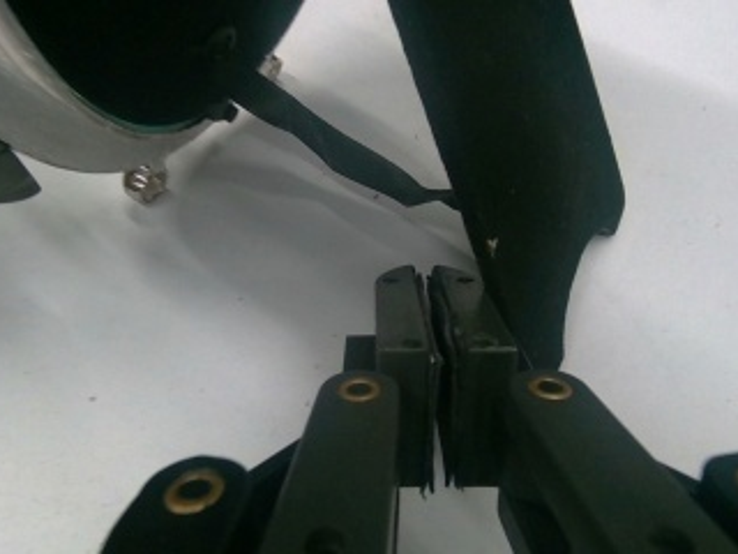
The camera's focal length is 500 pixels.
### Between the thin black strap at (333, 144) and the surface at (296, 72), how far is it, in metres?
0.043

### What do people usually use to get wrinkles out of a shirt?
An iron

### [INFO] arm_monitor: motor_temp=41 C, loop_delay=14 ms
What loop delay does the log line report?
The log line reports a loop delay of 14 ms.

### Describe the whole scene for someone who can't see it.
A dark two-fingered gripper with brass-coloured rings at its joints reaches in from the bottom over a pale surface. Beyond it is a wide black piece, joined by a thin dark strip to a round object with a silvery rim and a dark inside. Small shiny metal fittings stick out from the round object.

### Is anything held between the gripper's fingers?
No, nothing visible

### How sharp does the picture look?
Somewhat soft and grainy

